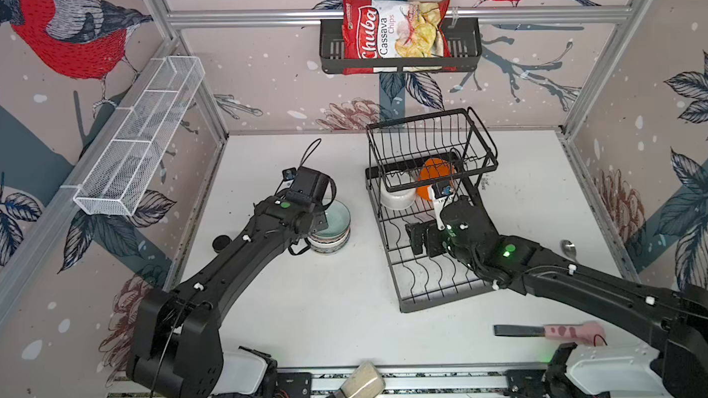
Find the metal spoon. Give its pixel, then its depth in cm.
(569, 248), 94.1 cm
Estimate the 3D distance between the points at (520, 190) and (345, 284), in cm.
57.9
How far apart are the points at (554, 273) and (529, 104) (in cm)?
80.2
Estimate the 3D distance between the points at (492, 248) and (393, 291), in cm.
33.2
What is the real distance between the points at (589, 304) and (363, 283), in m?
0.532
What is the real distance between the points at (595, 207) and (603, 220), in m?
0.043
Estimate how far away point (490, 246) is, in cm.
61.7
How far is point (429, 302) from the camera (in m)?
0.845
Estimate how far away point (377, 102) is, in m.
1.195
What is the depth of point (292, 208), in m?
0.609
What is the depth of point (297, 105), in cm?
119.9
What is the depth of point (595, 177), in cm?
114.4
